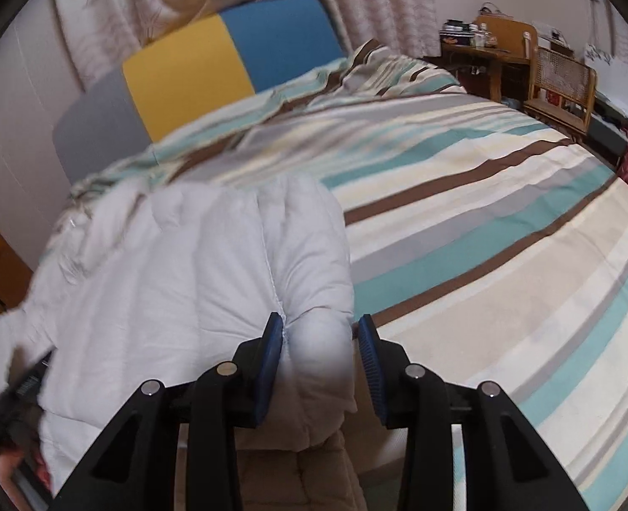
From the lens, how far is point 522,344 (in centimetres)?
10.1

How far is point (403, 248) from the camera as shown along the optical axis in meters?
0.165

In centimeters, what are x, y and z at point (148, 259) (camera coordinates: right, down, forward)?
(-12.3, 0.2, 16.5)

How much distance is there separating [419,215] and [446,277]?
5.7 cm

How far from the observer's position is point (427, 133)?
22.6 centimetres

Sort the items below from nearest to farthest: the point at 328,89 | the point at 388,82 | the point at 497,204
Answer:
the point at 497,204 → the point at 388,82 → the point at 328,89

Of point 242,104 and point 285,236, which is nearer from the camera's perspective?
point 285,236

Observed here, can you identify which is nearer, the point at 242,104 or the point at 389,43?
the point at 242,104

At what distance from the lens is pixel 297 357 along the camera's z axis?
10.3 centimetres

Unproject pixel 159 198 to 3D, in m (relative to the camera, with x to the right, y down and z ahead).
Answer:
(-0.152, -0.056, 0.218)

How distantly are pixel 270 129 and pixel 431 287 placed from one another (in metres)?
0.259

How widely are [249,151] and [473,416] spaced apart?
1.032 ft

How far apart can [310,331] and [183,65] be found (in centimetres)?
90.6

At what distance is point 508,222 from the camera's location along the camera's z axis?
0.154 metres

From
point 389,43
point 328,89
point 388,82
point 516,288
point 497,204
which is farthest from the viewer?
point 389,43

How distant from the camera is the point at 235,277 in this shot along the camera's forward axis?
138mm

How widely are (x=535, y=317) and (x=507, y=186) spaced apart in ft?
0.409

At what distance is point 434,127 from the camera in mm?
242

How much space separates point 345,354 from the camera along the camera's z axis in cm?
10.6

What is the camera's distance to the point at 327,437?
0.088 metres

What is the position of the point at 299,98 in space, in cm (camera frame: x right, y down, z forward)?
(-4.6, -47.8, 69.0)

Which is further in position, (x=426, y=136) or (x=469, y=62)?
(x=469, y=62)

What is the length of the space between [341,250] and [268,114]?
725 mm
